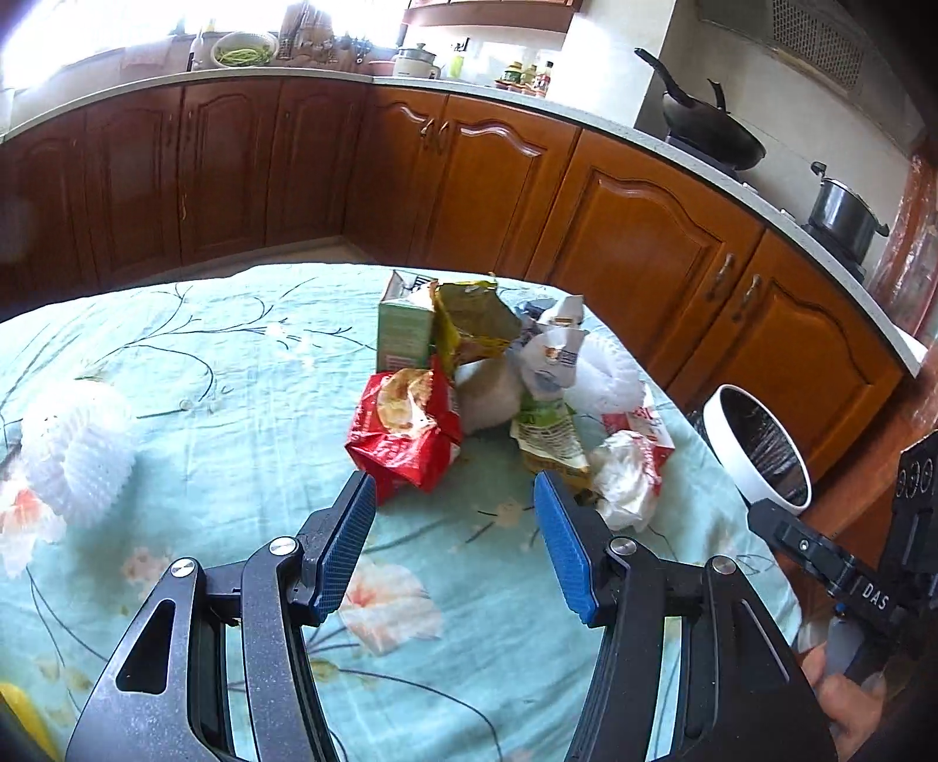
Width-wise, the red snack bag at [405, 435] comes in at 2.5 inches.
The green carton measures 1.2 inches across.
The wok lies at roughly 21.0 inches from the camera.
